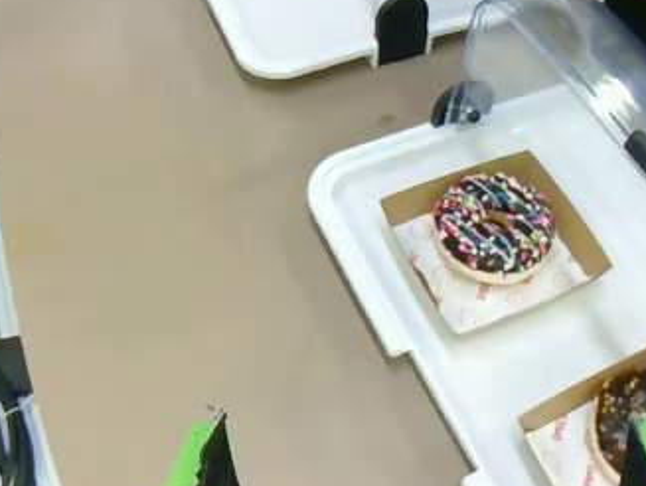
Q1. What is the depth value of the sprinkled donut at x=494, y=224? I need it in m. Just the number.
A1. 0.527

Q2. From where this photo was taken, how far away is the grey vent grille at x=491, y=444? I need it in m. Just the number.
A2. Grey vent grille not found

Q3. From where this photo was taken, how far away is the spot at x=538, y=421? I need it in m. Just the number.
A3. 0.455

